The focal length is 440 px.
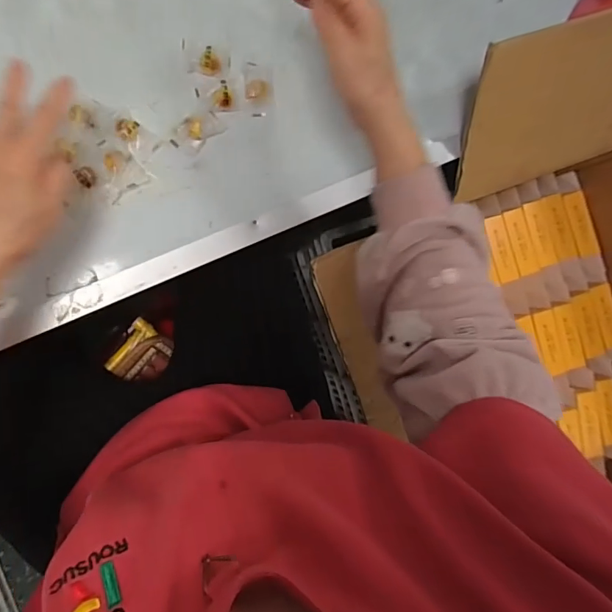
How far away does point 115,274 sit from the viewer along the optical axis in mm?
396

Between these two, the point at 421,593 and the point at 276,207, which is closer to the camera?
the point at 421,593

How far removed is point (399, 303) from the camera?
392 millimetres

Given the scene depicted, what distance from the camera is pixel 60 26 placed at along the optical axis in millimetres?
383

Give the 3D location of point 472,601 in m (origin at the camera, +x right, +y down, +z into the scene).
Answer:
(0.068, 0.126, 0.205)

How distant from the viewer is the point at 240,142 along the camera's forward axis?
43.6 cm

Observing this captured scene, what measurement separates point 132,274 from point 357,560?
0.987 ft

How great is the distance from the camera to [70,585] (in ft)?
0.731

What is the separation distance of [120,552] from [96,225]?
286 mm

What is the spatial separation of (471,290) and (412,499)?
171mm

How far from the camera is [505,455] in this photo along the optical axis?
28.1cm

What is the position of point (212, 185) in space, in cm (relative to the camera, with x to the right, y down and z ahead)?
(-9.6, -12.1, 42.8)

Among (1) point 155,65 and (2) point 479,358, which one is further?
(1) point 155,65

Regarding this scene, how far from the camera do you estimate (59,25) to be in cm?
38.3

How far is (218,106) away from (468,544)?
40.6 centimetres

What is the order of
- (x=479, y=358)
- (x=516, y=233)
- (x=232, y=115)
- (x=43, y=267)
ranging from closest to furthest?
(x=479, y=358)
(x=43, y=267)
(x=232, y=115)
(x=516, y=233)

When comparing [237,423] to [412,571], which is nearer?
[412,571]

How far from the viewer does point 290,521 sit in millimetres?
256

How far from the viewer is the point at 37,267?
0.375 metres

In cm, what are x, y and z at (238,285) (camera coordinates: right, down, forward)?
(-8.9, -2.6, 54.2)

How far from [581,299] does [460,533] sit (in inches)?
26.18

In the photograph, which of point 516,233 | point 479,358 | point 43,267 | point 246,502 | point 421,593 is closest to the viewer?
point 421,593

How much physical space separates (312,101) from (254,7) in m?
0.110
